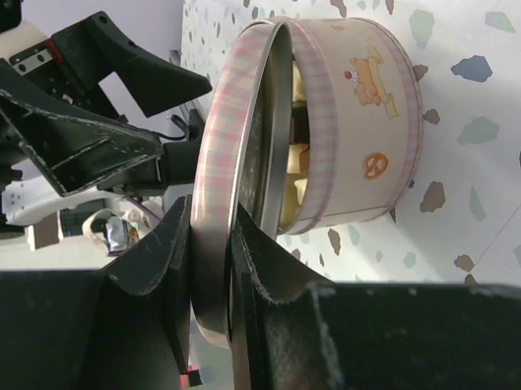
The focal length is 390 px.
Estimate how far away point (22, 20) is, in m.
0.301
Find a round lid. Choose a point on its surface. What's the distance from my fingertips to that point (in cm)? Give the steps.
Where the fingertips would meet: at (209, 206), depth ≈ 14.9 cm
Round lid: at (228, 154), depth ≈ 10.8 cm
Forward = object depth − fingertip depth = 10.8 − 14.9 = -4.1 cm
Right of the fingertips ≈ 0.6 cm
Down from the fingertips ≈ -1.9 cm
Distance = √(forward² + right² + down²) = √((-4.1)² + 0.6² + (-1.9)²) = 4.6 cm
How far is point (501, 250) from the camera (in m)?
0.166
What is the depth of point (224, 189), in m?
0.107
